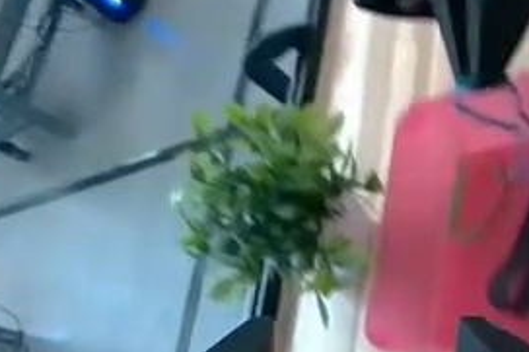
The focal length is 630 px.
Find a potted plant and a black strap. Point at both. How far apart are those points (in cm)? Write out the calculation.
Potted plant: at (273, 183), depth ≈ 43.2 cm
Black strap: at (520, 281), depth ≈ 41.9 cm
Gap in the image plane ≈ 17.8 cm
Depth gap = 43.2 − 41.9 = 1.3 cm
Distance = √(gap in the image plane² + depth gap²) = √(17.8² + 1.3²) = 17.8 cm
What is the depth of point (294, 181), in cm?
43.4
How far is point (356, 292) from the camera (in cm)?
51.9
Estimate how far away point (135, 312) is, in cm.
245.8
